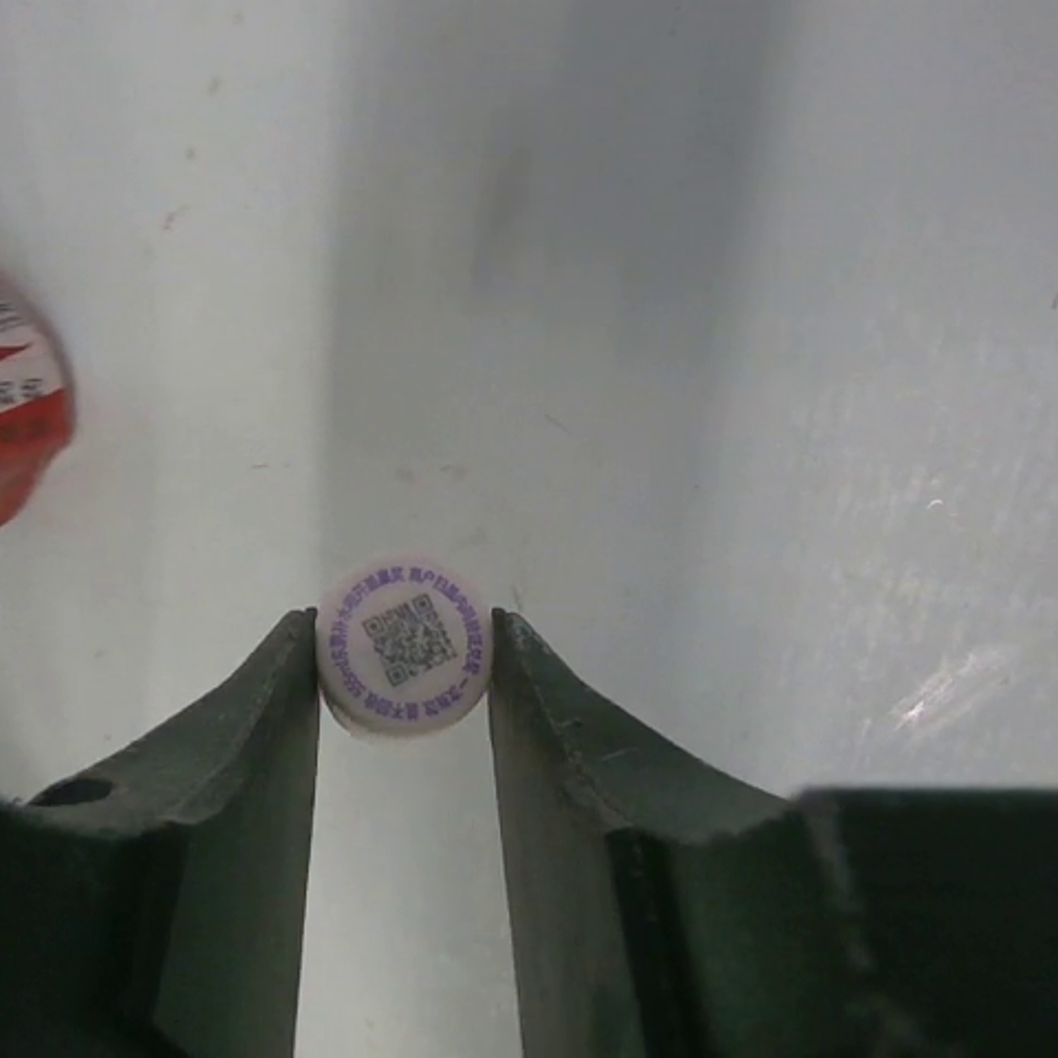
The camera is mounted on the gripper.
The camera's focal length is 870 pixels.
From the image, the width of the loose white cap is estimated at 27 mm.
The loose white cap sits 132 mm from the camera.
